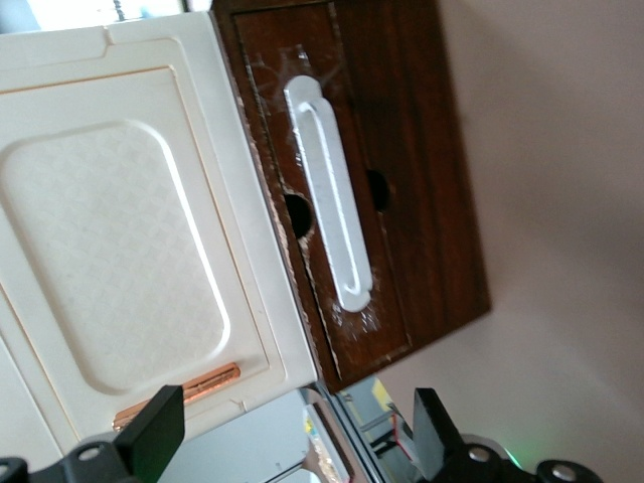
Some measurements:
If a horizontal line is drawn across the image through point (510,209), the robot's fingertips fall below it.
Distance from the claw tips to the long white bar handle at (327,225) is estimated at 0.19 m.
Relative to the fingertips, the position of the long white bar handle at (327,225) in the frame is higher.
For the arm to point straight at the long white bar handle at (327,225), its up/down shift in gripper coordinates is 0.04 m up.
